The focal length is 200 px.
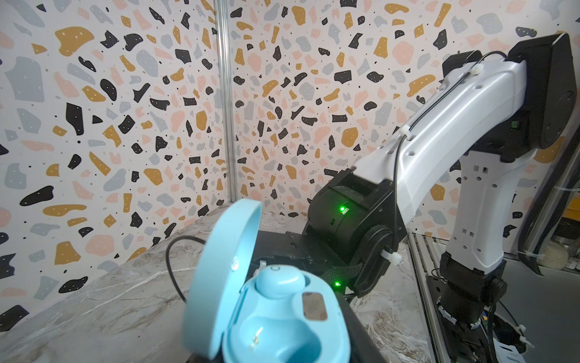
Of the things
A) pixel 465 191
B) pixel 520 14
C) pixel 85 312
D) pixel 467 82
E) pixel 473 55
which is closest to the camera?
pixel 467 82

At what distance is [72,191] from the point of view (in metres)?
0.436

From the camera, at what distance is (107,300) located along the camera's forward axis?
42.9cm

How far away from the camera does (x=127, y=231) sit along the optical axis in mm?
553

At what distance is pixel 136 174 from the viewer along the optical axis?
55.1 centimetres

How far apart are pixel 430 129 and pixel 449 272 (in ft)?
1.090

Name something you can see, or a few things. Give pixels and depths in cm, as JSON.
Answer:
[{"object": "open blue case", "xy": [282, 317], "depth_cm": 7.2}]

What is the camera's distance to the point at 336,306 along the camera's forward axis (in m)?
0.076

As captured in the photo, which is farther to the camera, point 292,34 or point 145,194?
point 292,34

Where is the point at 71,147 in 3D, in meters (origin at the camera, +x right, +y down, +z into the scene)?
(-0.451, -0.082, 0.423)

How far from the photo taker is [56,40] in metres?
0.380

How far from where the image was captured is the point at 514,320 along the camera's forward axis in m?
0.415

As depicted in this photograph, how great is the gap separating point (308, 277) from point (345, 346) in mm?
30

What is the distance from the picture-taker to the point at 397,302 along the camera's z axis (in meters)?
0.455

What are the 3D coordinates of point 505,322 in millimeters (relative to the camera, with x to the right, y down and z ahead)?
(453, 257, 416)

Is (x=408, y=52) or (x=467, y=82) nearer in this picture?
(x=467, y=82)

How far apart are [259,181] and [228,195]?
0.164 meters

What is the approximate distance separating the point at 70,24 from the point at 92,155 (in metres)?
0.238
